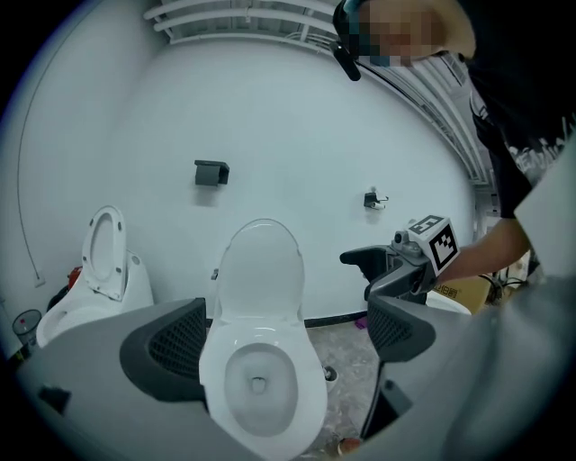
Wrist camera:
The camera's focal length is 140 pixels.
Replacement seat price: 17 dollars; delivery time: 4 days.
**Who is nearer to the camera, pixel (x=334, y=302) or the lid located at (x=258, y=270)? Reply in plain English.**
Of pixel (x=334, y=302) and the lid located at (x=258, y=270), the camera is closer to the lid located at (x=258, y=270).

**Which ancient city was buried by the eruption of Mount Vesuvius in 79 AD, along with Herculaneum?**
The ancient city of Pompeii was buried by that eruption.

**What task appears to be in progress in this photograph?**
Tending to a toilet with grippers

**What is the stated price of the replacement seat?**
17 dollars

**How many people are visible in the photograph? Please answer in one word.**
One

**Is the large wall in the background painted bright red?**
No, the wall in the background is white.

